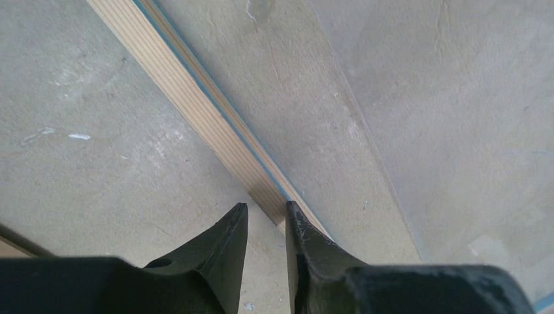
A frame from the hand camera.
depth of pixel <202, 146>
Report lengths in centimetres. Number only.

15.2

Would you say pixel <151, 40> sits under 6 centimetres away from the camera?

no

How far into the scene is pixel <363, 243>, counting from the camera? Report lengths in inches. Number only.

7.5

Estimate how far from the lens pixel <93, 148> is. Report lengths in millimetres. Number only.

143

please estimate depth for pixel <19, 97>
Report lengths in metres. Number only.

0.131

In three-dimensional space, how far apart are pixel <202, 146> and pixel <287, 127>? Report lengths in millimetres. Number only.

47

